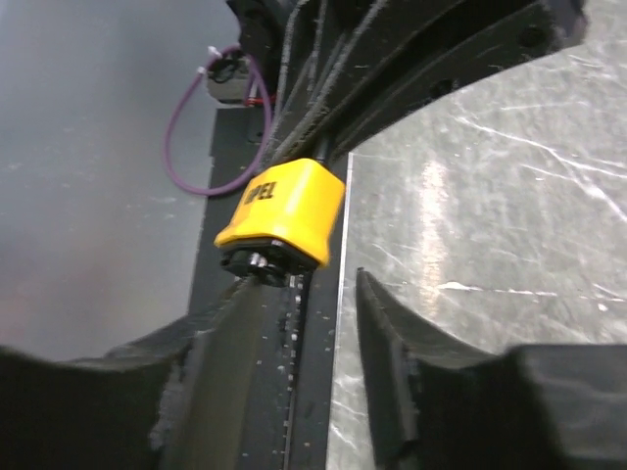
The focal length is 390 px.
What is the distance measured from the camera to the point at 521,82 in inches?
17.26

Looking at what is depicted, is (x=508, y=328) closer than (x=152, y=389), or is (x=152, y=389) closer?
(x=152, y=389)

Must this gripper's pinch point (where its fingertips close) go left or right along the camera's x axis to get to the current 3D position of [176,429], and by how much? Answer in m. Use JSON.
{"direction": "left", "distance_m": 0.021}

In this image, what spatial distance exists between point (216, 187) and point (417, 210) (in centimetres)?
22.4

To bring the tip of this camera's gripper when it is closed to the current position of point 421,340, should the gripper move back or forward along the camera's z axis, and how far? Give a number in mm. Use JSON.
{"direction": "back", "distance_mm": 68}

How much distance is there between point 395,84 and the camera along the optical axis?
0.138 m

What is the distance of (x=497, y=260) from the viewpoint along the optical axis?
0.384 meters

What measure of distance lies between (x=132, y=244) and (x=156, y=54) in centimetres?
25.9

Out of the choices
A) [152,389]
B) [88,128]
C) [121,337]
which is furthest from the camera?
[88,128]

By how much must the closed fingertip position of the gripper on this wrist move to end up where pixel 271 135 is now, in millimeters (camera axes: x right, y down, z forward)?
(-15, -60, 15)

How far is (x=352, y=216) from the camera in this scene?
0.414 m

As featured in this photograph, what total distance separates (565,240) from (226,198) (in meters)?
0.356

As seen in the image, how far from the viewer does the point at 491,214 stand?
398mm

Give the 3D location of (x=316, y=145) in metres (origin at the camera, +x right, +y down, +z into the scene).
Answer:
(-0.001, -0.034, 0.150)

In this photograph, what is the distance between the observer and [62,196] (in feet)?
1.491

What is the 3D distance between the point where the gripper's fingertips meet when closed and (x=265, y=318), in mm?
255

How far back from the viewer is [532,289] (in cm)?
37.3

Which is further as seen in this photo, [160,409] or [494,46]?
[494,46]

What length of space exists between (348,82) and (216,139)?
350 millimetres

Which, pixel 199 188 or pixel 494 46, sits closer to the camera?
pixel 494 46

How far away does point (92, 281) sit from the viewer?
16.49 inches

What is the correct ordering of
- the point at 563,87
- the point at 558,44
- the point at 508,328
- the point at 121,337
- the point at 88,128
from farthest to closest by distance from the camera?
1. the point at 88,128
2. the point at 563,87
3. the point at 121,337
4. the point at 508,328
5. the point at 558,44

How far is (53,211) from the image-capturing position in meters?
0.450

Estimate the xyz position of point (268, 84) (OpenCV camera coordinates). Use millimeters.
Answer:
(-60, -172, 447)

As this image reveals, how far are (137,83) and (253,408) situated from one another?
417 mm

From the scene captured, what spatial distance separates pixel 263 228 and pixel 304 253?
0.015 meters

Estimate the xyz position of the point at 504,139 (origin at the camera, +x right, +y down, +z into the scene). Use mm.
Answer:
(202, -103, 421)
